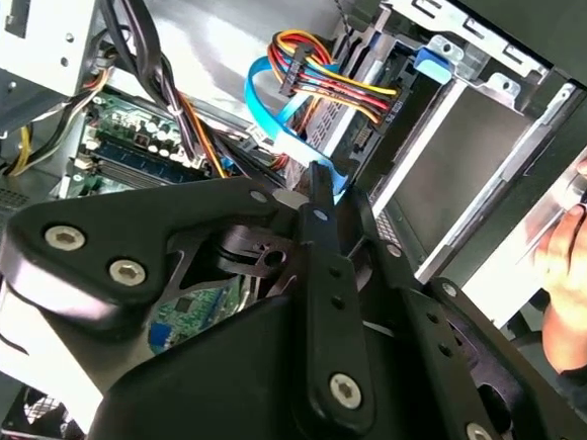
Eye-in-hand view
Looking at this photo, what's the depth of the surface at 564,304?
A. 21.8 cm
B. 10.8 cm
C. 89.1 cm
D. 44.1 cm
D
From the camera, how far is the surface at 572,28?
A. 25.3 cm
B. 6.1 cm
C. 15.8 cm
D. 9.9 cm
C
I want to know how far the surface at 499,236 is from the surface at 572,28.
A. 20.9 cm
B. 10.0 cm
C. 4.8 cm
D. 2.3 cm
B
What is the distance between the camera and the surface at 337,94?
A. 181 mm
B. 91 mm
A
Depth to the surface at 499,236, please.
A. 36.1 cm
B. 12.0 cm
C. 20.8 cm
C
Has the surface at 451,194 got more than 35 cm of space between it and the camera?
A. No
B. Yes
A
